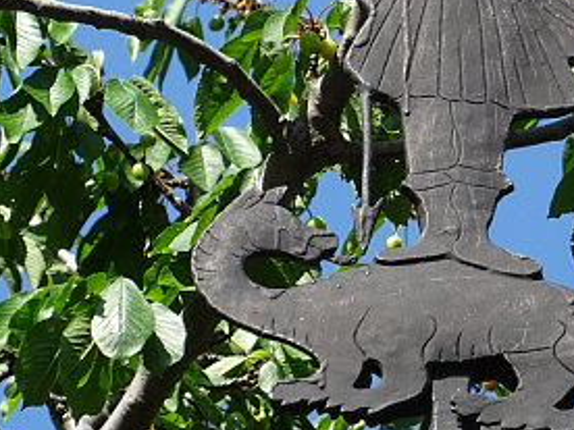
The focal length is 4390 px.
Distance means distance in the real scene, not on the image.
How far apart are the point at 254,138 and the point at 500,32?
6340 millimetres

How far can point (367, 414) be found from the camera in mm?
4781

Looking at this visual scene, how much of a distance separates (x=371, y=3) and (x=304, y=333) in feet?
2.47

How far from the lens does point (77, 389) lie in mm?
9990

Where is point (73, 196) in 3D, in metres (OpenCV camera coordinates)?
(-0.57, -0.05, 11.77)

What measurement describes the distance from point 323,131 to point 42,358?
97 cm

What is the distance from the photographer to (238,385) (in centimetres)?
1167

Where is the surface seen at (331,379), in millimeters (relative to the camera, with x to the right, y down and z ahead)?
(49, 181, 4843)

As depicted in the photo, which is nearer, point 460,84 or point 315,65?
point 460,84

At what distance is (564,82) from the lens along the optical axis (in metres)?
5.44

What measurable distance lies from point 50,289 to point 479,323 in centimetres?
572

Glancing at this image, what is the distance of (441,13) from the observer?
5.51 m

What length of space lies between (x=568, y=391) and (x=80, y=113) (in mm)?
6908

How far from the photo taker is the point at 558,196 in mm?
10760

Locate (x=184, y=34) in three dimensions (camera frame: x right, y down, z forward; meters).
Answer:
(-0.24, -0.43, 10.45)

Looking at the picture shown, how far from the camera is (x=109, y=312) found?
983 cm

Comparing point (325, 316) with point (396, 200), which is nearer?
point (325, 316)

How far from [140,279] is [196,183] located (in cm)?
33

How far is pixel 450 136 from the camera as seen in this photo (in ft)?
17.4

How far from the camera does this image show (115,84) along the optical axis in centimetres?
1167
